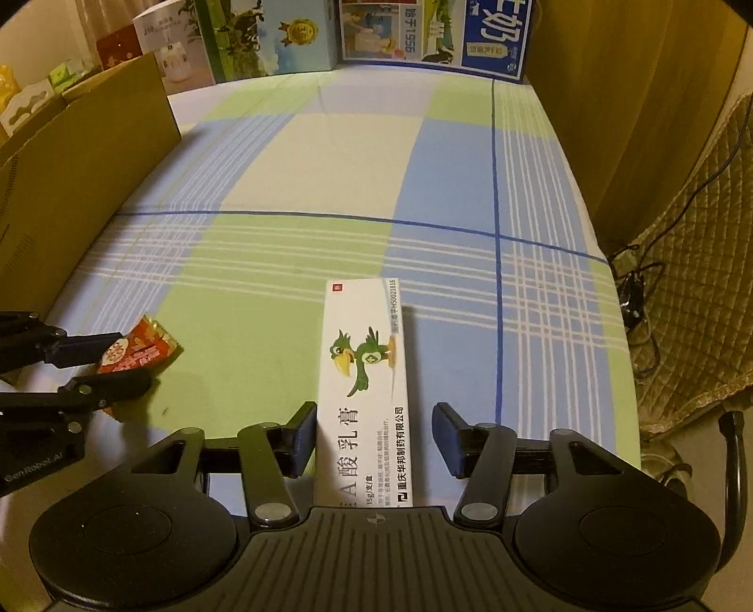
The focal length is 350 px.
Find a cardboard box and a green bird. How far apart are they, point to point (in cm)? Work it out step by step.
Cardboard box: pixel (362, 413), depth ≈ 13.1 cm
Green bird: pixel (370, 351), depth ≈ 14.6 cm
Gap across the image ≈ 2.3 cm
Depth gap = 14.6 − 13.1 = 1.5 cm
Total distance = √(gap across the image² + depth gap²) = √(2.3² + 1.5²) = 2.7 cm
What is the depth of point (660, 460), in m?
0.270
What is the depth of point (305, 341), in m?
0.197
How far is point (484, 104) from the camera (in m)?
0.354
